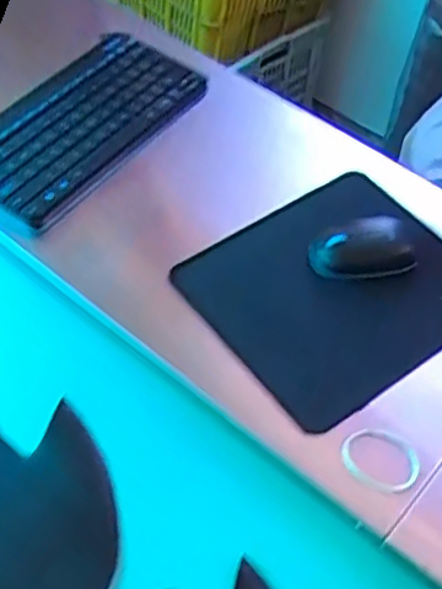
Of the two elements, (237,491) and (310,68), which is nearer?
(237,491)

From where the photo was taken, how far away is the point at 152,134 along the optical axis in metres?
0.78

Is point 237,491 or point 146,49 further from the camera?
point 146,49

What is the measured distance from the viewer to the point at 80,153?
29.05 inches

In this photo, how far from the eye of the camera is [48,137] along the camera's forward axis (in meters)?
0.74

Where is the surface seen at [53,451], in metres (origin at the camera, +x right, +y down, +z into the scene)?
(-0.138, 0.129, 0.573)

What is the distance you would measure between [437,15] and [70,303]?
3.893 ft

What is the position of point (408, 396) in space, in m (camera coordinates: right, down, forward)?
(0.161, 0.088, 0.605)

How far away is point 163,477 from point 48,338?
0.588ft

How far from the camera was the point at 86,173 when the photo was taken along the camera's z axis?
72.0cm

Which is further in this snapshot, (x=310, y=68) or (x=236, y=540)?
(x=310, y=68)

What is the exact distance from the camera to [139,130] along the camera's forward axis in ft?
2.52

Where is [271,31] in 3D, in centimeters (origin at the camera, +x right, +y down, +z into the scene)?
(12.9, -66.7, 185.8)

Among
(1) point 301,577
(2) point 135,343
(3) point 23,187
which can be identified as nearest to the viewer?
(1) point 301,577

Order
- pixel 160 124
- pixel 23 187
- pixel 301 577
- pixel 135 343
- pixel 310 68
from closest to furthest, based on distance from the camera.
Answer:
pixel 301 577 < pixel 135 343 < pixel 23 187 < pixel 160 124 < pixel 310 68

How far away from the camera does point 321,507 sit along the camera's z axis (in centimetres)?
54.1

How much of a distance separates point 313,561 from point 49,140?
48.8 centimetres

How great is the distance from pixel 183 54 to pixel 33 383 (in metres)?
0.45

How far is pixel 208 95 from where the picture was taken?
0.81 meters

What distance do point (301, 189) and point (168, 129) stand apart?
0.546 feet

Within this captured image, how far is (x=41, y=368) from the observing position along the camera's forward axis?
628 millimetres

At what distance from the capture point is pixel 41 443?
1.882 ft
